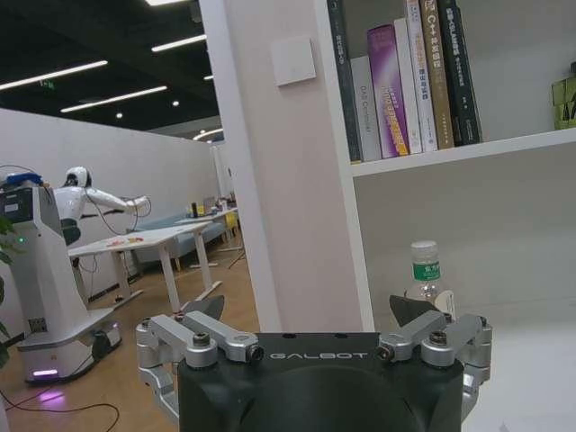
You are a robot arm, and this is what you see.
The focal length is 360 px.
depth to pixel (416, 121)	0.56 m
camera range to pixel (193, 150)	7.00 m
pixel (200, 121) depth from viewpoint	6.39 m
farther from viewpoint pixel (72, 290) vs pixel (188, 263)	pixel (188, 263)
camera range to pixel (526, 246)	0.73 m
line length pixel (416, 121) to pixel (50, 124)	4.61 m
